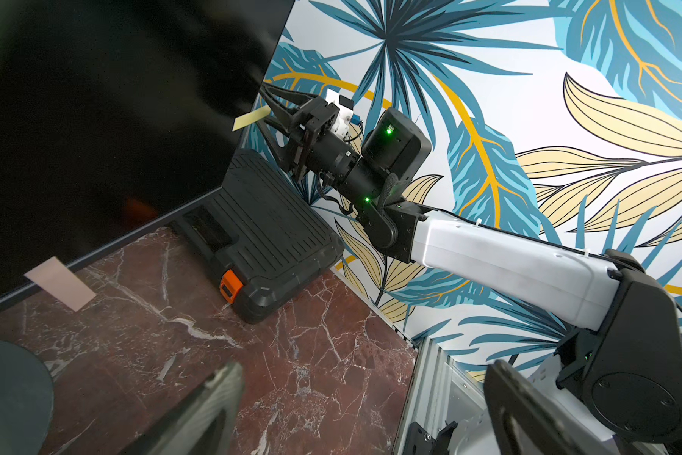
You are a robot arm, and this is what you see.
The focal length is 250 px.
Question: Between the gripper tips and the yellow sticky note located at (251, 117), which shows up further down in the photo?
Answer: The gripper tips

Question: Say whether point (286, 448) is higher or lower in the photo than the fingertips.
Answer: Lower

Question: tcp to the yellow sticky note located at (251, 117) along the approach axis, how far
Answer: 29.1 cm

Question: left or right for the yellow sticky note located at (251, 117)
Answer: Left

